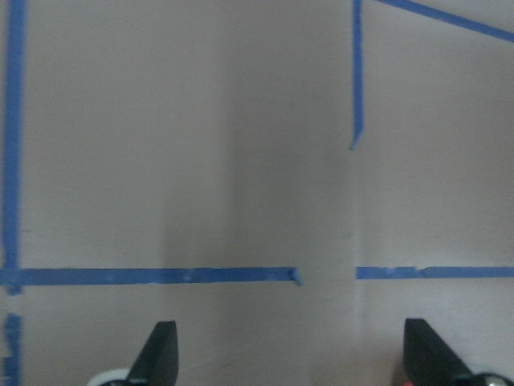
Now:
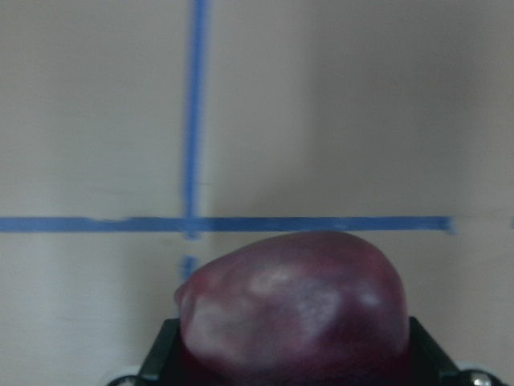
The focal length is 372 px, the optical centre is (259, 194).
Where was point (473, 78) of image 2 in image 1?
[219, 119]
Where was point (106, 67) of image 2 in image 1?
out of view
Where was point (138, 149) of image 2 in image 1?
out of view
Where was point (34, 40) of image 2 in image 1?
out of view
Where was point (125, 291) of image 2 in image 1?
out of view
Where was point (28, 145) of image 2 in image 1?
out of view
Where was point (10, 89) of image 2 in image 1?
out of view
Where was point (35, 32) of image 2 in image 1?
out of view
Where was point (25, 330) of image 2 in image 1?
out of view
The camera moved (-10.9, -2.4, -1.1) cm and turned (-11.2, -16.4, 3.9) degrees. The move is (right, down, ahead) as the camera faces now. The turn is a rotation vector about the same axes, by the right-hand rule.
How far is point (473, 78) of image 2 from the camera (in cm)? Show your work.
Match in image 1: (219, 119)
Lens distortion: small
Without the rotation = (219, 119) rotated by (11.2, 16.4, -3.9) degrees = (319, 37)
Shift in x = 319 - 473 = -154 px
Pixels from centre = 319 - 259 = 60 px
Depth = (focal length * move right - pixels from centre * move ahead) / shift = (372 * (-10.9) - 60 * (-1.1)) / (-154) = (-4054.8 - (-66)) / (-154) = -3988.8 / (-154) = 25.9 cm
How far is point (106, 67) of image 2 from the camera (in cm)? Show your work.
Match in image 1: out of view, so can't triangulate
Estimated depth: about 23.7 cm
